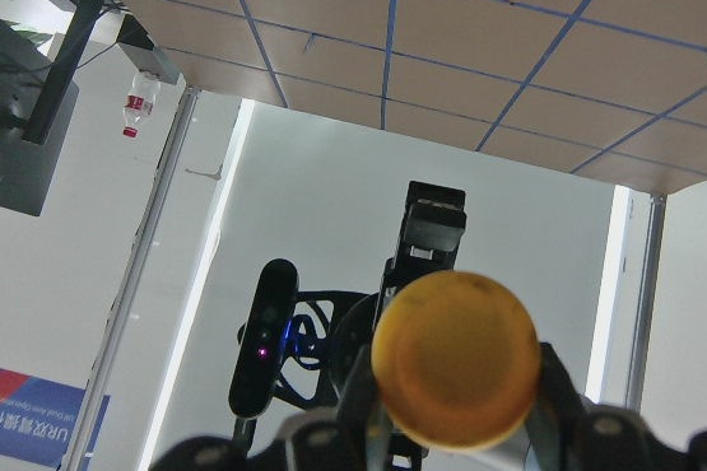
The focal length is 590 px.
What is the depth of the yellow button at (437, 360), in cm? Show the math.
Physical size ≈ 3.8 cm
Opposite edges: (372, 360), (539, 360)
Apparent size = 539 − 372 = 167 px
Distance = focal length × physical size ÷ apparent size = 590 × 3.8 ÷ 167 = 13.4 cm
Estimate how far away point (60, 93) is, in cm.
112.5
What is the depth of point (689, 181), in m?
1.343
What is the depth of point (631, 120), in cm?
106.6
